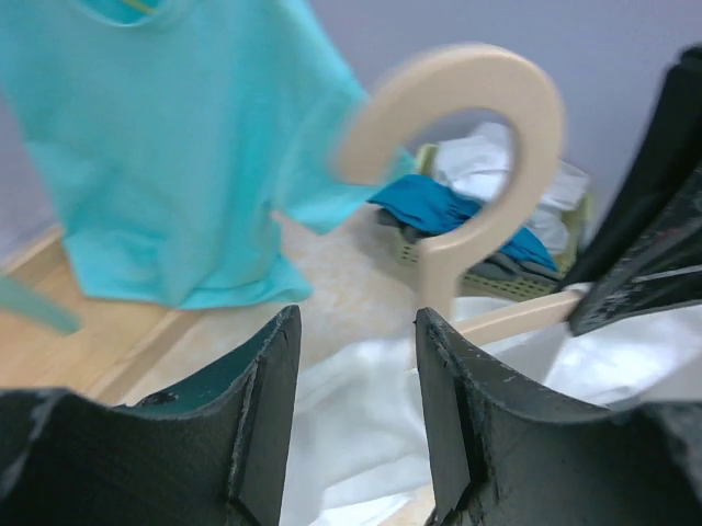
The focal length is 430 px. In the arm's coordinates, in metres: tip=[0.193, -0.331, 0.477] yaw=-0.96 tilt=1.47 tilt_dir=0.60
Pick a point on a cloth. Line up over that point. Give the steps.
Cloth: at (187, 119)
Where the gripper would land: (327, 485)
Offset right in the picture ≈ -0.157 m
Offset up in the picture ≈ 0.275 m
Picture right, in the arm's axes = (cos(yaw), sin(yaw)) = (cos(-0.96), sin(-0.96)) = (0.574, -0.819)
Picture up, in the arm's axes = (-sin(yaw), cos(yaw)) = (0.819, 0.574)
Move = offset right * picture right + offset up * picture up = -0.157 * (0.574, -0.819) + 0.275 * (0.819, 0.574) = (0.135, 0.286) m
Target = tip + move = (0.193, -0.331) + (0.135, 0.286) = (0.328, -0.045) m
Distance to move = sqrt(0.135^2 + 0.286^2) = 0.316 m
Lined up already (within 0.02 m)? 0.316 >= 0.02, so no
